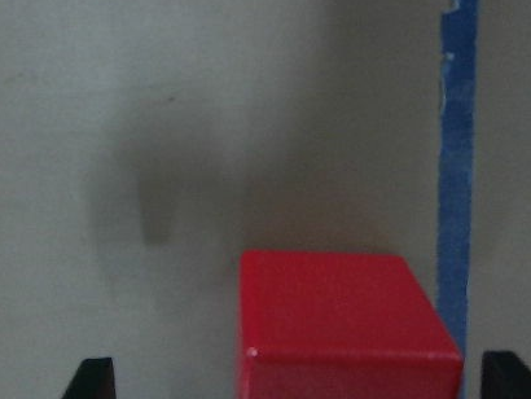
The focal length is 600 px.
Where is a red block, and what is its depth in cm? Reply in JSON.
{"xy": [351, 363], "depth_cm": 13.5}
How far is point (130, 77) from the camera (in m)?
0.16
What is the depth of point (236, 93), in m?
0.17
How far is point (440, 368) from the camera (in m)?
0.14
